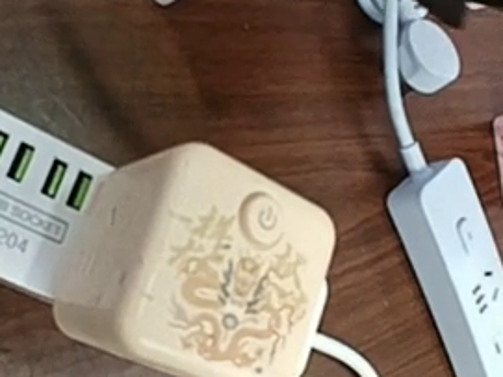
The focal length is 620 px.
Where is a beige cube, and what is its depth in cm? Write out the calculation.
Location: (195, 264)
Edges: (163, 369), (237, 161)
Size in the image = √((237 − 163)² + (369 − 161)²) = 221 px
Physical size ≈ 5.6 cm
Distance from the camera = focal length × physical size ÷ size in the image = 620 × 5.6 ÷ 221 = 15.7 cm
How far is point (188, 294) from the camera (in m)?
0.149
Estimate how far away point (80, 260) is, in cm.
18.1
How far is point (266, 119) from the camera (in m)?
0.282
